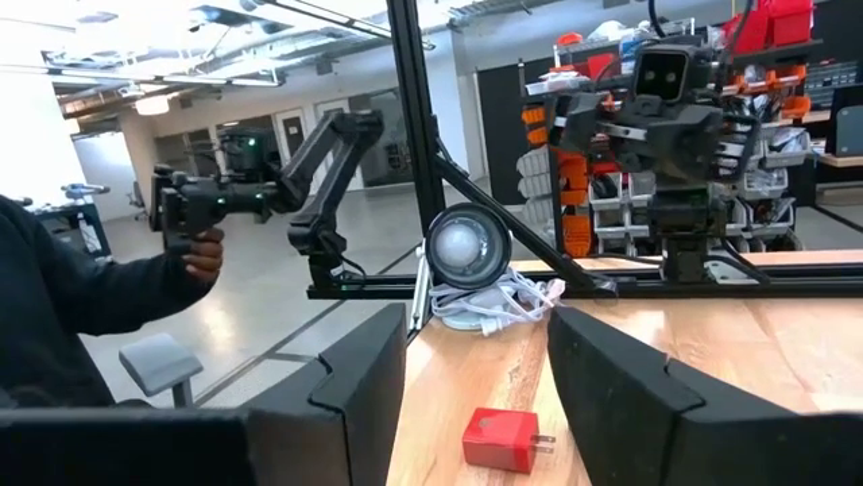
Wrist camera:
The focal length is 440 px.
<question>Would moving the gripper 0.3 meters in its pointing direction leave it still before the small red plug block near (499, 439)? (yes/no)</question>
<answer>no</answer>
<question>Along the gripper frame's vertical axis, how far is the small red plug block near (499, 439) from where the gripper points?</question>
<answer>The gripper's vertical error to the small red plug block near (499, 439), expressed in its own frame, is 21.9 centimeters down.</answer>
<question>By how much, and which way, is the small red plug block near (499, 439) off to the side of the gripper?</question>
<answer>Measured sideways from the fingers, the position of the small red plug block near (499, 439) is 4.4 centimeters right.</answer>
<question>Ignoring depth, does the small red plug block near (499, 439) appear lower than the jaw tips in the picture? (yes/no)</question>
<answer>Yes.</answer>
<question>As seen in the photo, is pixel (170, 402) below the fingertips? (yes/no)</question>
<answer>Yes.</answer>
